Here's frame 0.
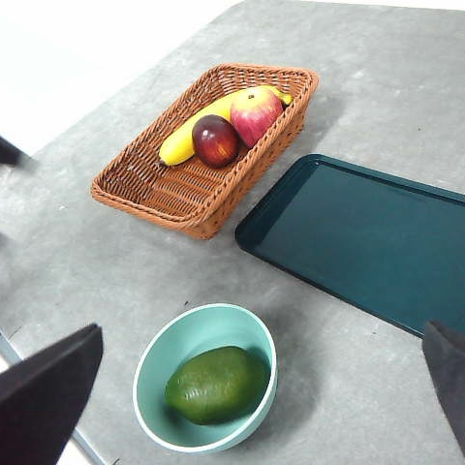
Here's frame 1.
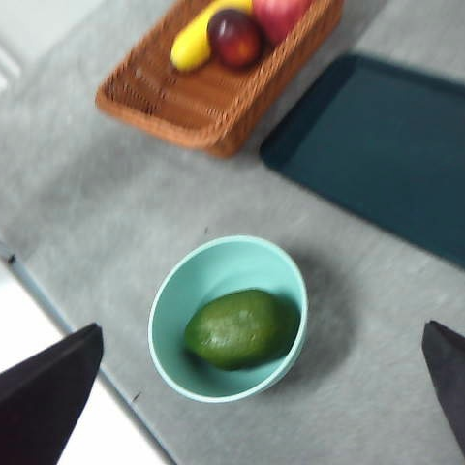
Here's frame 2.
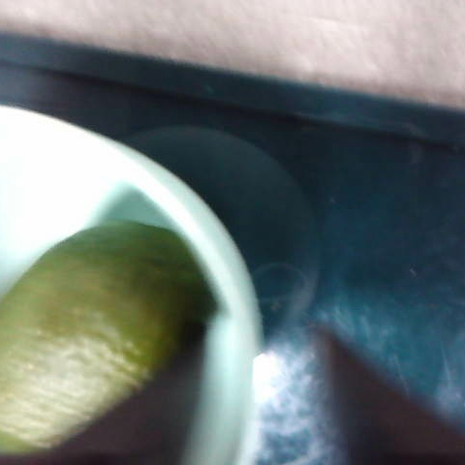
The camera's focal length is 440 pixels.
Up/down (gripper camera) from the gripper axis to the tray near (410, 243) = up
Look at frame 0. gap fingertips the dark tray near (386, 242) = 34.2 centimetres
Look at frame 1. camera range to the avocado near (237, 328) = 30.1 centimetres
